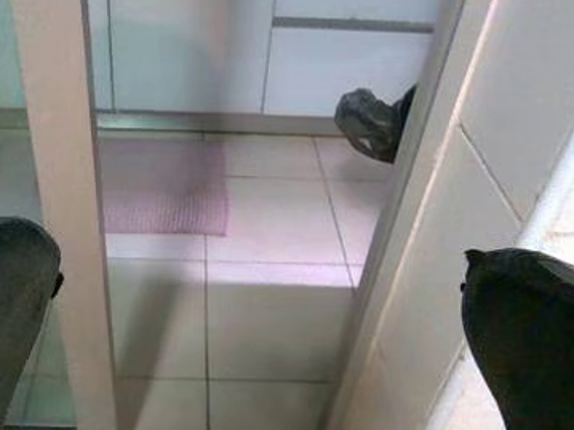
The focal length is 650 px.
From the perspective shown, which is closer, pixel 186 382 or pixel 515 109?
pixel 515 109

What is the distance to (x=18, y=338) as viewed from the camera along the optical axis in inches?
3.29

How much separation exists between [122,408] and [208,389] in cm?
12.0

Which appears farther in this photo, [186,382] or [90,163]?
[186,382]

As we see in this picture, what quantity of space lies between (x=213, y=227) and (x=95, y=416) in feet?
1.267

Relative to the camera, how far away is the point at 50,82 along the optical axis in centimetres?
45.9

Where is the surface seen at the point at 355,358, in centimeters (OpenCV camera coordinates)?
(7.0, 14.9, 69.3)

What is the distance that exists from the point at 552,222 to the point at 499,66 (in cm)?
10.4

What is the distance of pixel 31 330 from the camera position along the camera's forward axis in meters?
0.090

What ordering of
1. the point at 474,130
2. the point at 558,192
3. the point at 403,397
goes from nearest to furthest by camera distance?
the point at 558,192
the point at 474,130
the point at 403,397

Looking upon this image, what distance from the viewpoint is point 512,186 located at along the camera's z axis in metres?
0.406

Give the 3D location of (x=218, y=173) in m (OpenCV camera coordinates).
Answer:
(-0.126, -0.076, 1.167)

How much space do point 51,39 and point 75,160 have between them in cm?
10.8

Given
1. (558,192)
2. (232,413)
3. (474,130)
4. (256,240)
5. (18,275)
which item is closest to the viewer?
(18,275)

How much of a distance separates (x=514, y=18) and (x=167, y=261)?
72.7 cm

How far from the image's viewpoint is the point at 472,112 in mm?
451

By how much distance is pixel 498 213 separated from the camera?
1.380ft

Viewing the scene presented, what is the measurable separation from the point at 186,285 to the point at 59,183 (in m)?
0.493

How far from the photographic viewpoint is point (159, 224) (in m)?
1.073

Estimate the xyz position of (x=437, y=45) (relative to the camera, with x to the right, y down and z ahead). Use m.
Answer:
(0.111, -0.128, 0.500)

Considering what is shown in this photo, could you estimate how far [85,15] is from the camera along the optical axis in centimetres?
44.1

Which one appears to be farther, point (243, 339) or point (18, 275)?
point (243, 339)

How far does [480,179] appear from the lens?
0.443 m
